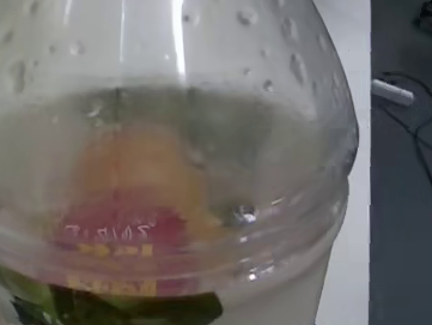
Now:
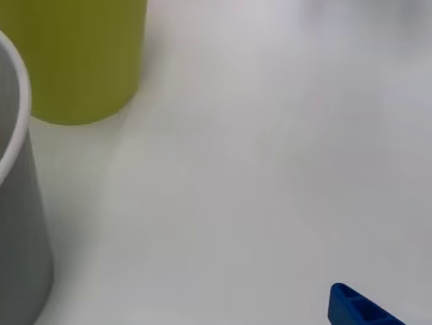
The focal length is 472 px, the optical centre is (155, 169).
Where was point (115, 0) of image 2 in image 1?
out of view
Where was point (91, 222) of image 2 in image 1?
out of view
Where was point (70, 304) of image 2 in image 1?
out of view
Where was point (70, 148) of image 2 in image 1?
out of view
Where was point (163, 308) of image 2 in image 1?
out of view
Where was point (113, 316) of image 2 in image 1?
out of view
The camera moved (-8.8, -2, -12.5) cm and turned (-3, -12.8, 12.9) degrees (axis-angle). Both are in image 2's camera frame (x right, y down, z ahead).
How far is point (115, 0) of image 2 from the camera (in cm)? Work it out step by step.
In image 1: out of view, so can't triangulate
Estimated depth ≈ 41.1 cm
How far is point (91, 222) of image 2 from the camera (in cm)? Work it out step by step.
In image 1: out of view, so can't triangulate
Estimated depth ≈ 47.0 cm
